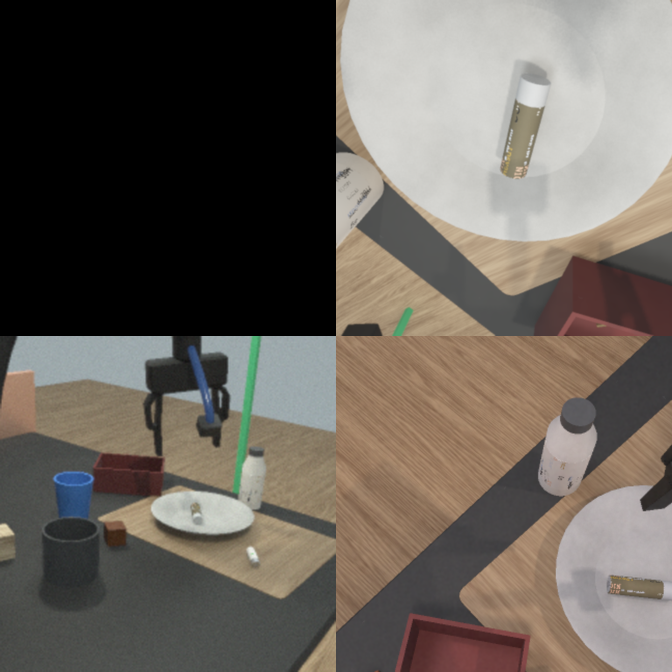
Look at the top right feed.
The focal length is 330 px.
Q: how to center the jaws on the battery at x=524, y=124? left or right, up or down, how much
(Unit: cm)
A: Just 0.6 centimetres left and 3.4 centimetres up.
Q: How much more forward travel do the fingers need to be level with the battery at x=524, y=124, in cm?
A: 11.2 centimetres from the fingertips.
